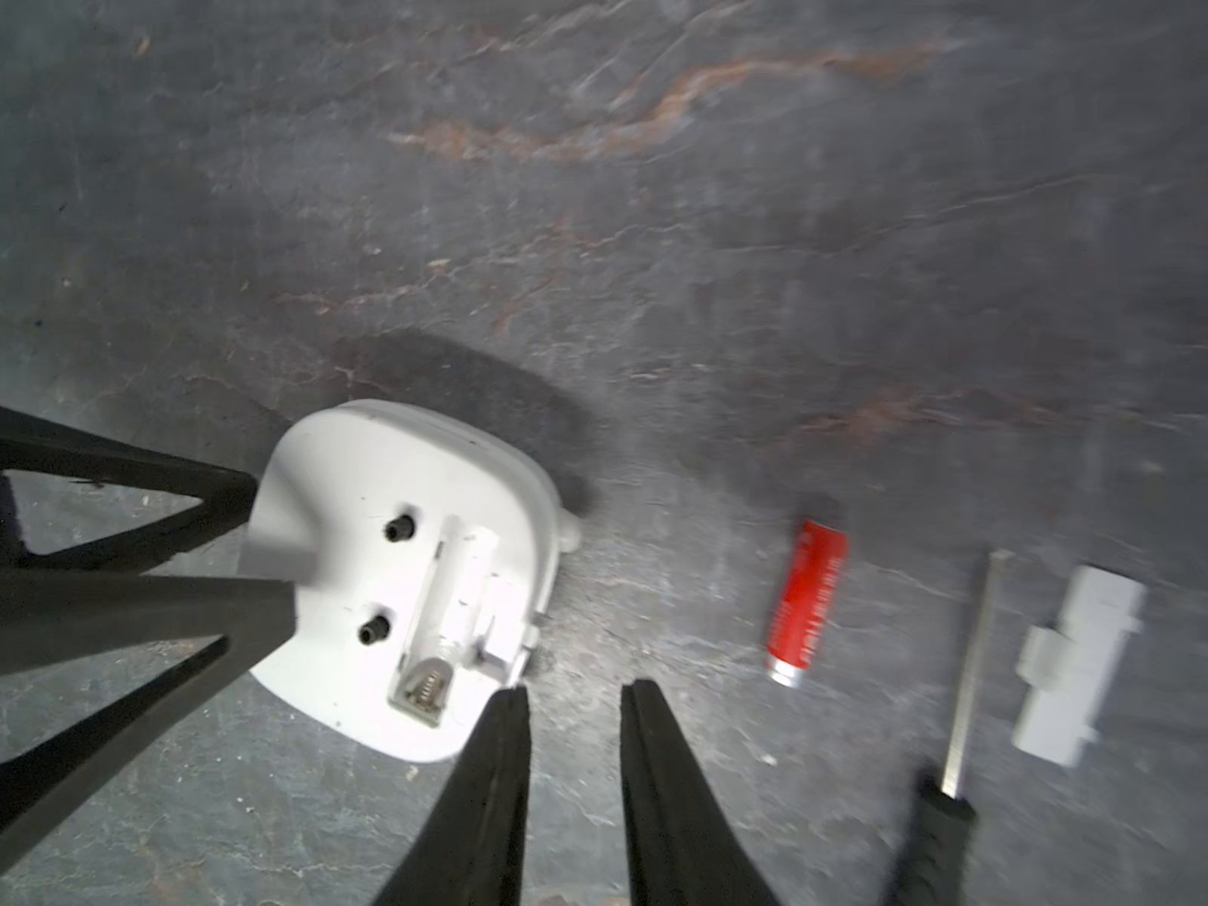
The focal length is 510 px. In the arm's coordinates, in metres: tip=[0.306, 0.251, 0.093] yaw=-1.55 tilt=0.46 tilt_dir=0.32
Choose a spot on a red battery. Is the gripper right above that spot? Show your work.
Red battery: at (806, 602)
Going straight down, the gripper lands at: (611, 588)
Offset right in the picture ≈ 0.060 m
Offset up in the picture ≈ 0.004 m
Picture right, in the arm's axes = (cos(yaw), sin(yaw)) = (cos(-1.55), sin(-1.55)) = (0.021, -1.000)
Picture up, in the arm's axes = (-sin(yaw), cos(yaw)) = (1.000, 0.021)
Move = offset right × picture right + offset up × picture up = 0.060 × (0.021, -1.000) + 0.004 × (1.000, 0.021) = (0.005, -0.060) m
Target = tip + move = (0.306, 0.251) + (0.005, -0.060) = (0.311, 0.191) m
Distance to move = √(0.005² + (-0.060)²) = 0.060 m
Lined up (within 0.02 m)? 0.060 ≥ 0.02, so no
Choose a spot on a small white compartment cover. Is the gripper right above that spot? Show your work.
Small white compartment cover: at (1078, 666)
Going straight down, the gripper lands at: (611, 588)
Offset right in the picture ≈ 0.144 m
Offset up in the picture ≈ -0.015 m
Picture right, in the arm's axes = (cos(yaw), sin(yaw)) = (cos(-1.55), sin(-1.55)) = (0.021, -1.000)
Picture up, in the arm's axes = (-sin(yaw), cos(yaw)) = (1.000, 0.021)
Move = offset right × picture right + offset up × picture up = 0.144 × (0.021, -1.000) + (-0.015) × (1.000, 0.021) = (-0.012, -0.144) m
Target = tip + move = (0.306, 0.251) + (-0.012, -0.144) = (0.294, 0.107) m
Distance to move = √((-0.012)² + (-0.144)²) = 0.144 m
Lined up (within 0.02 m)? 0.144 ≥ 0.02, so no
